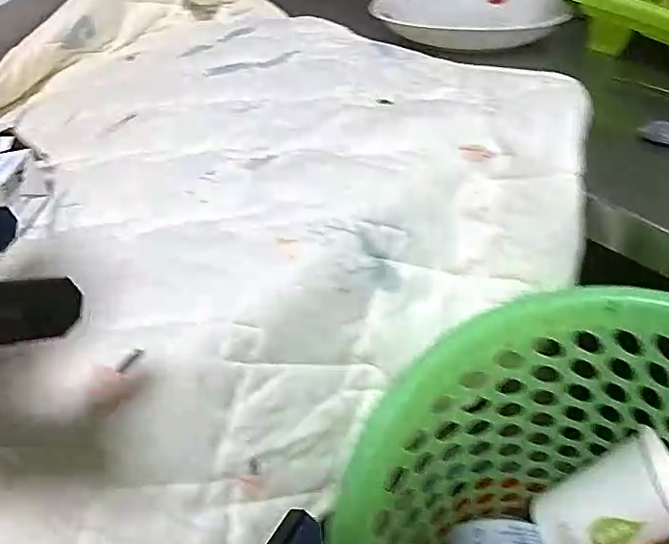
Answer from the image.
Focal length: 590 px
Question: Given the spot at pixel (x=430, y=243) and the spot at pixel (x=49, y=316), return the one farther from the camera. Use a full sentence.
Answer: As for the spot at pixel (x=430, y=243) and the spot at pixel (x=49, y=316), the farther away is the spot at pixel (x=430, y=243).

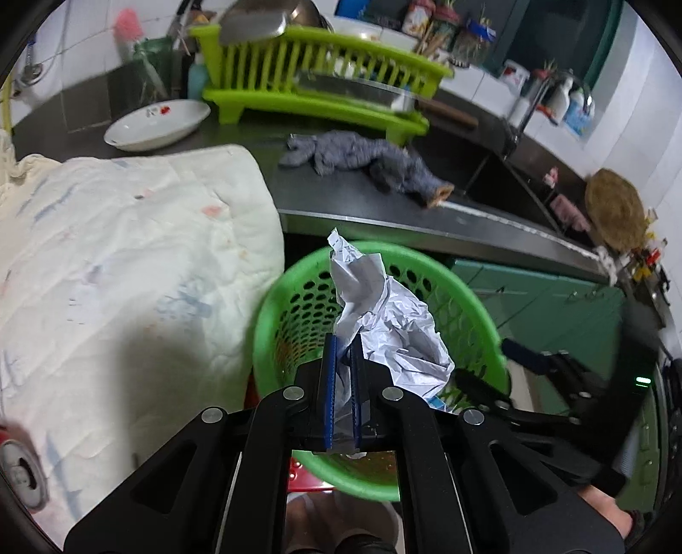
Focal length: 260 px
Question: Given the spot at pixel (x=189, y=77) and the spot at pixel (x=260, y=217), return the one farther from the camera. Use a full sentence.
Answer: As for the spot at pixel (x=189, y=77) and the spot at pixel (x=260, y=217), the farther away is the spot at pixel (x=189, y=77).

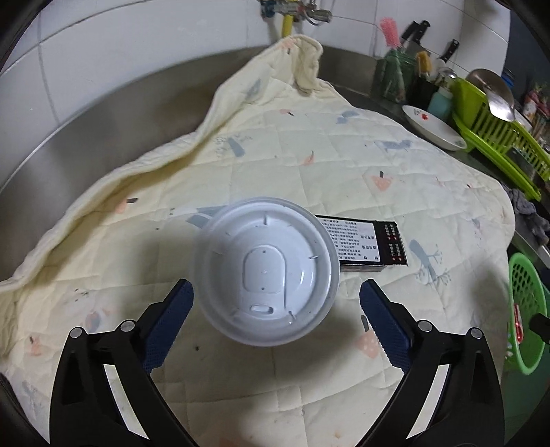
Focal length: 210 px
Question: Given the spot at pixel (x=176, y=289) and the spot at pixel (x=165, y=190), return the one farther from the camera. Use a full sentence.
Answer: As for the spot at pixel (x=176, y=289) and the spot at pixel (x=165, y=190), the farther away is the spot at pixel (x=165, y=190).

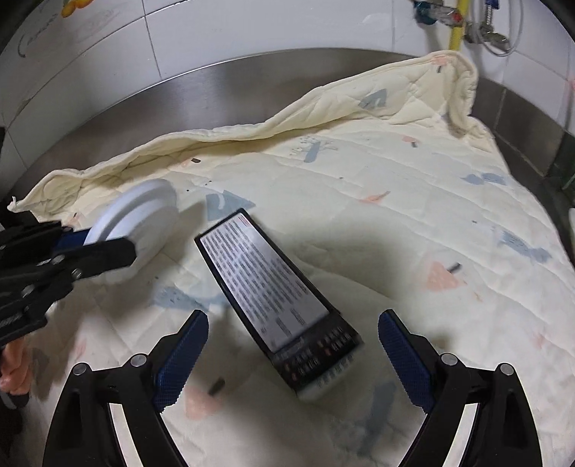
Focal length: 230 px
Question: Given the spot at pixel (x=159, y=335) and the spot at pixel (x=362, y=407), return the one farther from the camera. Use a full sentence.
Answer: As for the spot at pixel (x=159, y=335) and the spot at pixel (x=362, y=407), the farther away is the spot at pixel (x=159, y=335).

